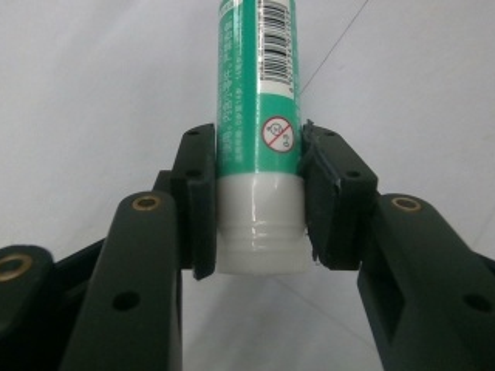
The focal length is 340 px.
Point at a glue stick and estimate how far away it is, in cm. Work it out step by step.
Position in the image: (257, 93)
Opposite edges: (217, 136), (300, 136)
Size in the image = 300 - 217 = 83 px
Physical size ≈ 2.2 cm
Depth = focal length * physical size / size in the image = 340 * 2.2 / 83 = 9.0 cm
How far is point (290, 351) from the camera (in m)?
0.127
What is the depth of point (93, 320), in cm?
4.8
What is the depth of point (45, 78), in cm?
15.9
